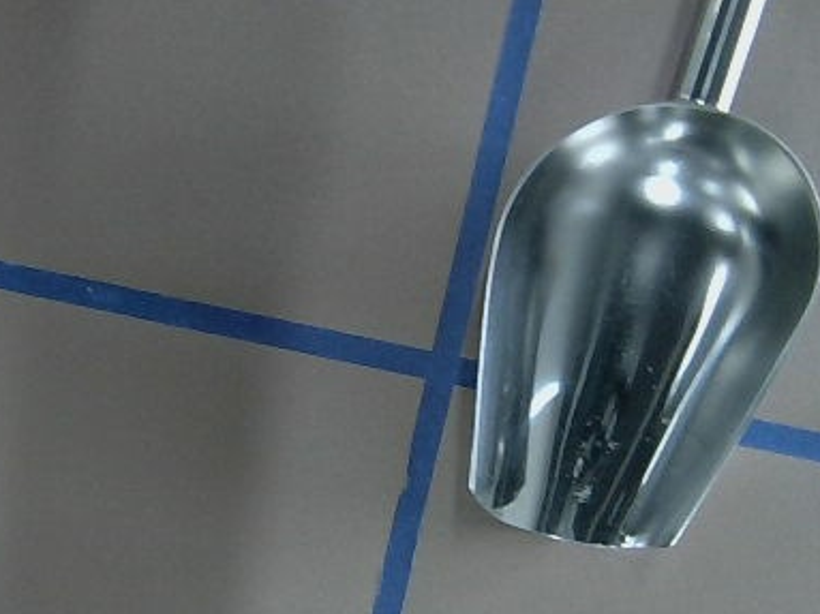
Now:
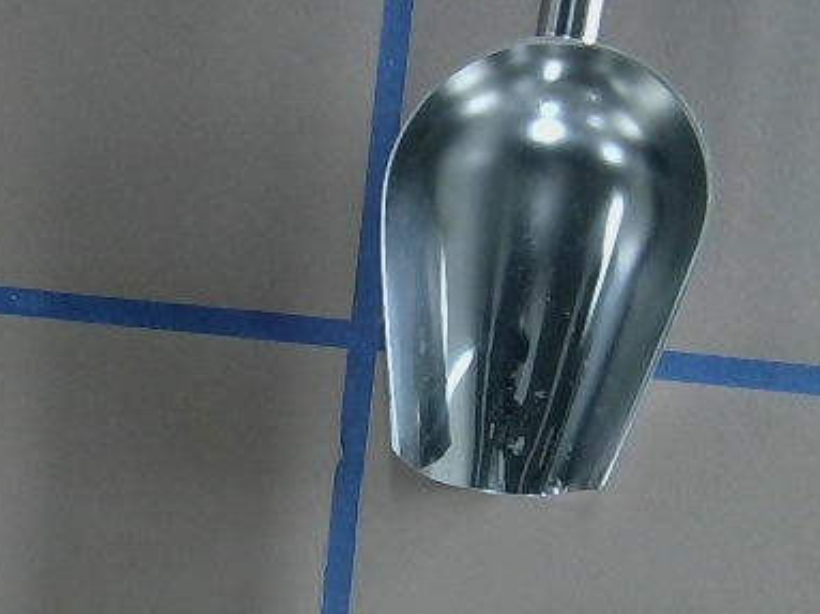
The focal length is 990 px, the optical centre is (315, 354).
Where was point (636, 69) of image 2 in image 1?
[765, 142]
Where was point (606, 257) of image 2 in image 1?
[704, 321]
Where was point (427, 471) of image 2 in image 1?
[496, 511]
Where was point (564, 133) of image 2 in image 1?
[679, 195]
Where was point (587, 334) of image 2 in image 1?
[674, 394]
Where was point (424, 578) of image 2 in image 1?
out of view
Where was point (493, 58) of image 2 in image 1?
[625, 114]
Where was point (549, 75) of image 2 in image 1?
[673, 137]
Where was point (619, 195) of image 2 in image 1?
[725, 263]
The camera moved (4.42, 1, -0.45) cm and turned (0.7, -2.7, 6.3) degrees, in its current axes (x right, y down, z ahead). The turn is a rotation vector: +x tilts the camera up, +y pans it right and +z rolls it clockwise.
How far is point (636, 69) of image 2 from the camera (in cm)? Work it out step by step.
In image 1: (765, 142)
Lens distortion: small
Without the rotation = (765, 142) rotated by (-0.7, 2.7, -6.3) degrees = (795, 98)
Shift in x = 795 - 636 = 159 px
Pixels from centre = 795 - 315 = 480 px
Depth = (focal length · move right - pixels from centre · move ahead) / shift = (990 · 4.42 - 480 · (-0.45)) / 159 = (4375.8 - (-216)) / 159 = 4591.8 / 159 = 28.9 cm
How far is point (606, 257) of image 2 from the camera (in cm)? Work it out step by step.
In image 1: (704, 321)
Lens distortion: small
Without the rotation = (704, 321) rotated by (-0.7, 2.7, -6.3) degrees = (753, 287)
Shift in x = 753 - 606 = 147 px
Pixels from centre = 753 - 315 = 438 px
Depth = (focal length · move right - pixels from centre · move ahead) / shift = (990 · 4.42 - 438 · (-0.45)) / 147 = (4375.8 - (-197.1)) / 147 = 4572.9 / 147 = 31.1 cm
